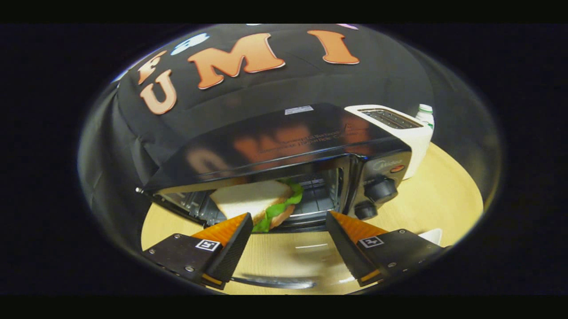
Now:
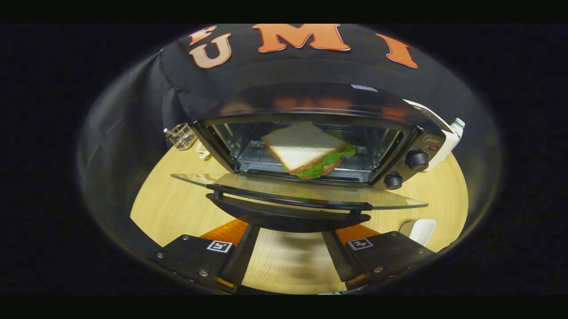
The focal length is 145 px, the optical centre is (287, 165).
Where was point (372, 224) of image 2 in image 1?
hidden
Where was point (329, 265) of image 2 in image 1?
hidden
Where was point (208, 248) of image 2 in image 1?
on the gripper
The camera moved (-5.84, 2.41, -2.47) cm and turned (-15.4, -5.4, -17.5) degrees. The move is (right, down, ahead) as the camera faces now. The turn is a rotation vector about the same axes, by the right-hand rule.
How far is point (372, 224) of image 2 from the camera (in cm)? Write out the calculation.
Match in image 1: hidden, so can't triangulate
Estimated depth ≈ 21.8 cm
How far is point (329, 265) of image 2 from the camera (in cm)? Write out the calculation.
Match in image 1: hidden, so can't triangulate
Estimated depth ≈ 18.1 cm
